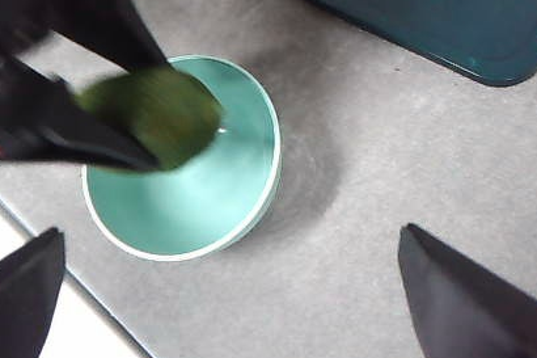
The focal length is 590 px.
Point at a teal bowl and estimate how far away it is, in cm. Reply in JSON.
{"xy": [185, 213], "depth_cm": 36.7}
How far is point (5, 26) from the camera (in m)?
0.214
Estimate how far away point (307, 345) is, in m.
0.323
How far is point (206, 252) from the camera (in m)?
0.303
